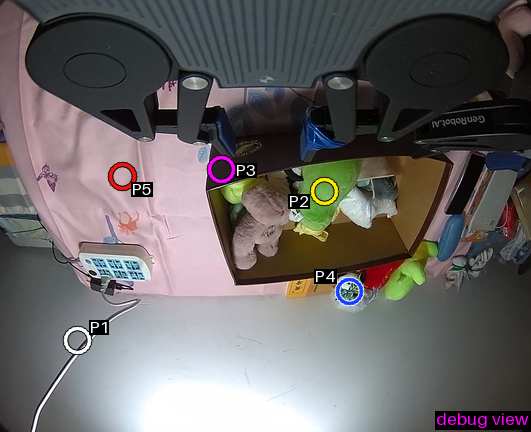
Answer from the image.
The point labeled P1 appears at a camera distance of 48 cm.
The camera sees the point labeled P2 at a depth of 32 cm.
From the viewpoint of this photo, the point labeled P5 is 36 cm away.
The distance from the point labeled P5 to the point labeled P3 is 20 cm.
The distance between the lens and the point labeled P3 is 28 cm.
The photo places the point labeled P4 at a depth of 58 cm.
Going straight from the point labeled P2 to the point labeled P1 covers 73 cm.
